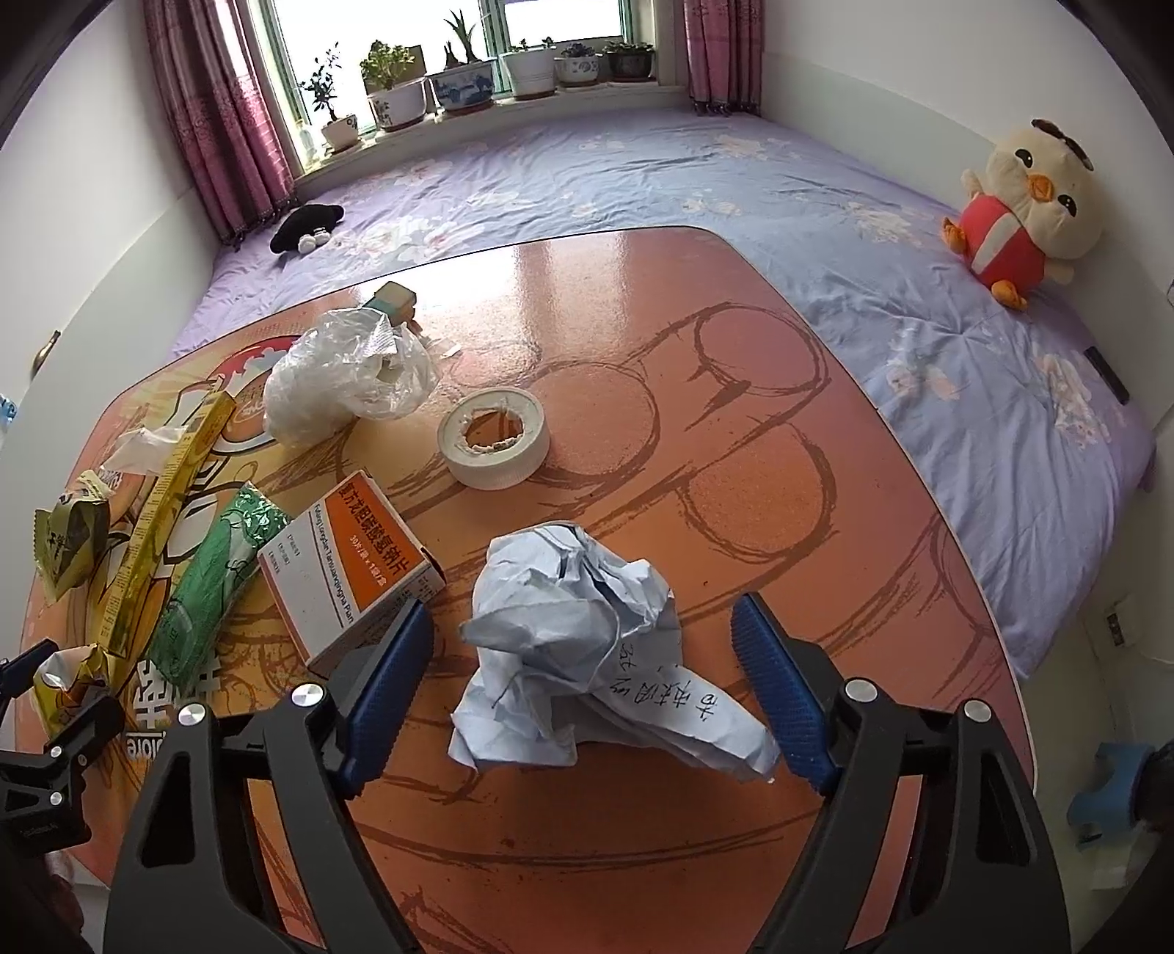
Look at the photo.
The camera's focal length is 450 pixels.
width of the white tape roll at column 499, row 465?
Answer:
To fit around the white tape roll at column 499, row 465, the fingers should spread 0.04 meters.
